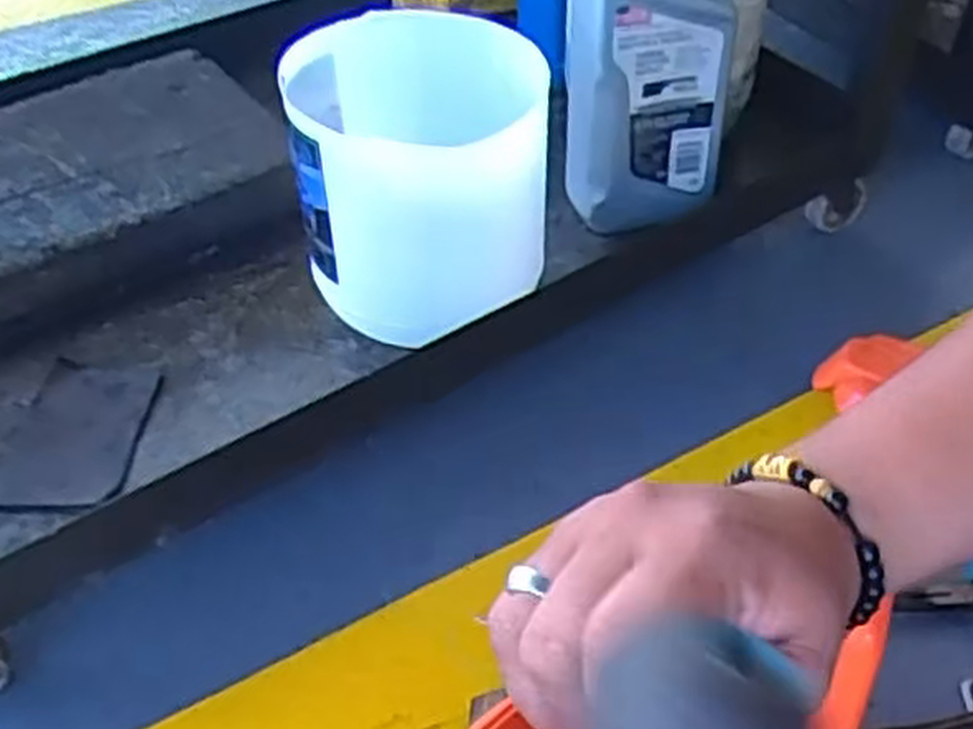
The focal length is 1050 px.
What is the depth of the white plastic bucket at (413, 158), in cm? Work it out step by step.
Opposite edges: (413, 9), (413, 349)
True size: about 21.7 cm
Size in the image = 349 - 9 = 340 px
Depth = focal length * true size / size in the image = 1050 * 21.7 / 340 = 67.0 cm
